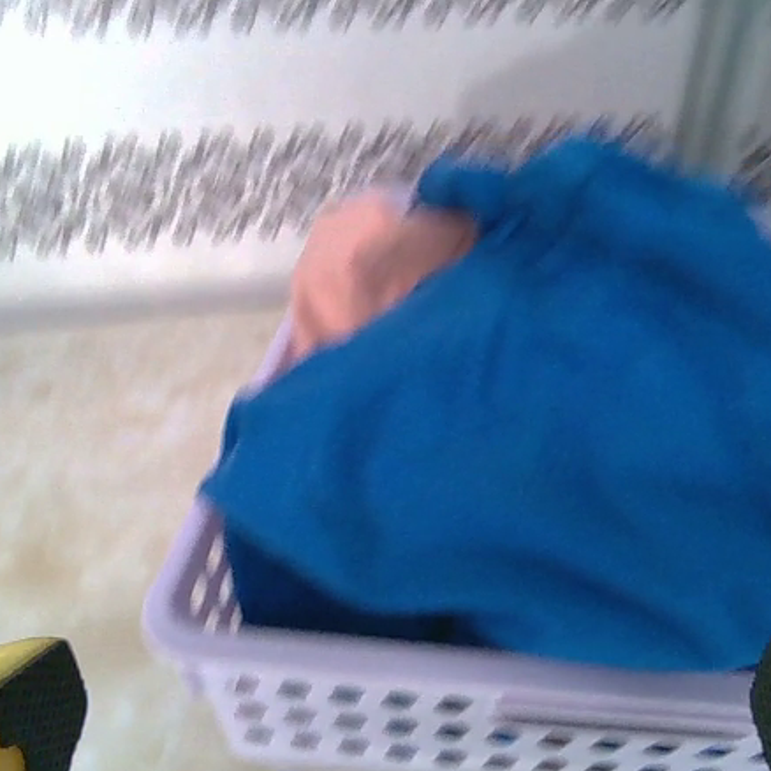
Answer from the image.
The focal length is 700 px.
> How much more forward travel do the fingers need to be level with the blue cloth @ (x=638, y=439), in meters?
0.076 meters along the approach axis.
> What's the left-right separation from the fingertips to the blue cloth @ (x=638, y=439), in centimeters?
Estimate: 5.2 centimeters to the right.
